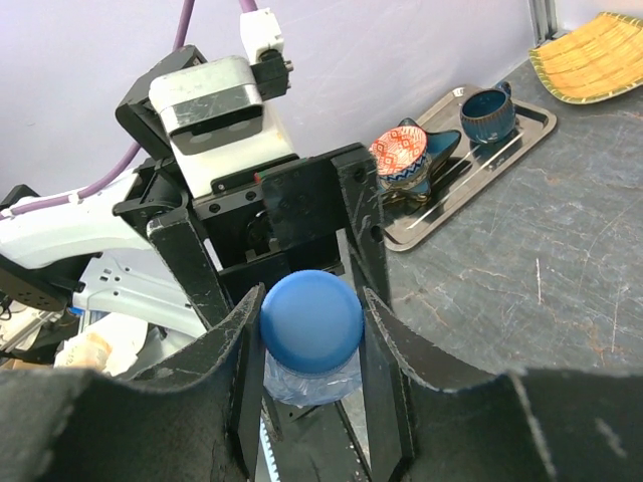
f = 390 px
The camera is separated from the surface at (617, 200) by 50.8cm.
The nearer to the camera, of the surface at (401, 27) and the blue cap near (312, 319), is the blue cap near (312, 319).
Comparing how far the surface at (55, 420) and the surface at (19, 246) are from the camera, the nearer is the surface at (55, 420).
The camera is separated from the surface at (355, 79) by 73.1cm.
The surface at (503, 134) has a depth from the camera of 65.5cm.
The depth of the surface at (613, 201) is 51.2cm.
